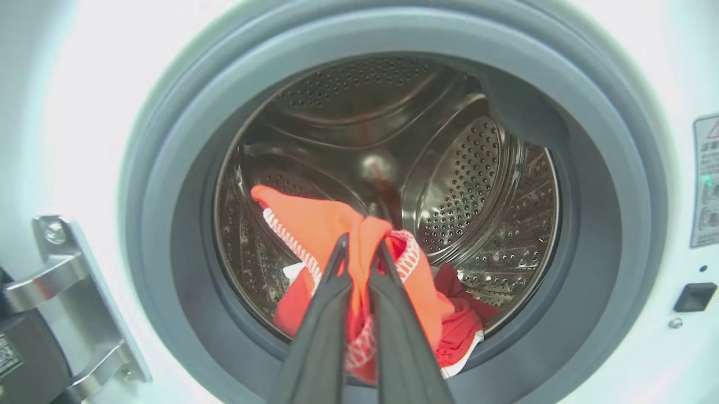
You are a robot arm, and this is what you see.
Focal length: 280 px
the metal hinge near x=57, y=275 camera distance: 6.1 in
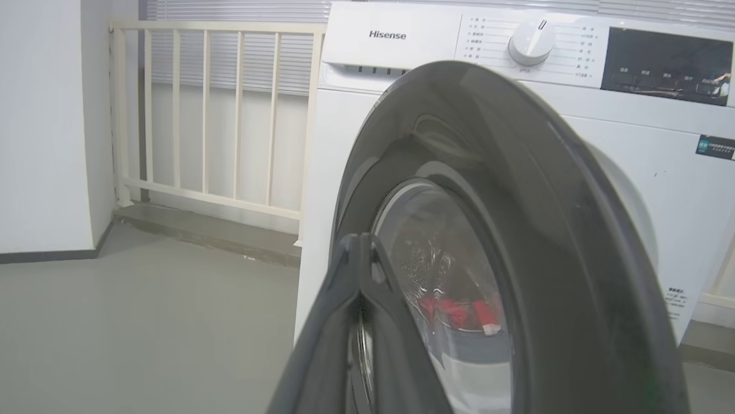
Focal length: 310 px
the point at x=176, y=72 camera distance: 55.7 in
